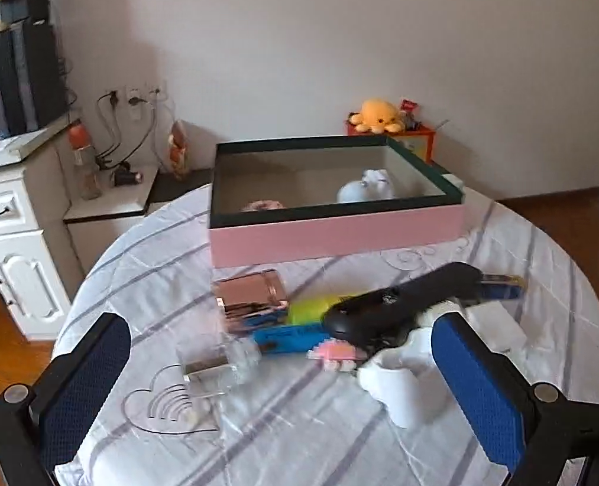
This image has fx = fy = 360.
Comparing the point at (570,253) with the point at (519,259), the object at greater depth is the point at (570,253).
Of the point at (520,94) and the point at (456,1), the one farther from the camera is the point at (520,94).
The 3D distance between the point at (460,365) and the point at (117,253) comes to 0.39 m.
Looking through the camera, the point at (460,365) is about 0.09 m away.
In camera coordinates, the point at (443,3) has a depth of 1.28 m.
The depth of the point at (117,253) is 0.38 m.
